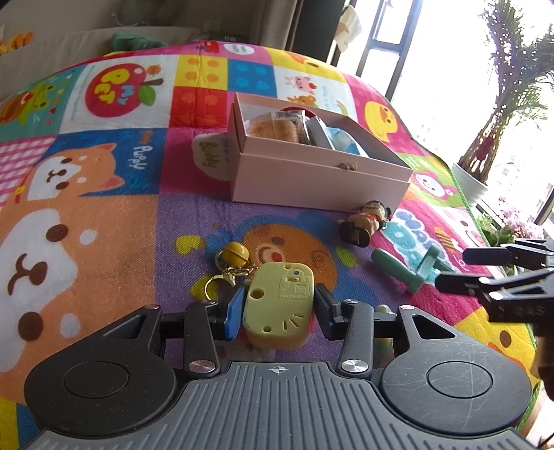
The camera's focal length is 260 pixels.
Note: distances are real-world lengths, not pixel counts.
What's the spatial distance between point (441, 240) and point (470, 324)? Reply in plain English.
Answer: approx 135 mm
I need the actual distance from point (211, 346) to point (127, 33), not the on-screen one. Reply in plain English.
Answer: 1214 mm or so.
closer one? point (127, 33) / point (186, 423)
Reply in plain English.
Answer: Point (186, 423), it seems.
